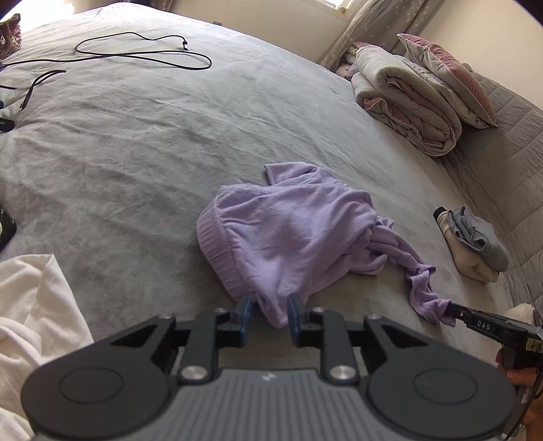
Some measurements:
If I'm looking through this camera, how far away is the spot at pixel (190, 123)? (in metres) 0.324m
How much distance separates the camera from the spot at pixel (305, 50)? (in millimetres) 1830mm
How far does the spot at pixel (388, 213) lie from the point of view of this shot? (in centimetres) 42.2cm
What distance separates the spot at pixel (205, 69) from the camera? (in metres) 0.486m
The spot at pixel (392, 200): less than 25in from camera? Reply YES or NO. YES
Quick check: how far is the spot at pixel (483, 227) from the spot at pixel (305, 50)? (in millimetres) 2202mm
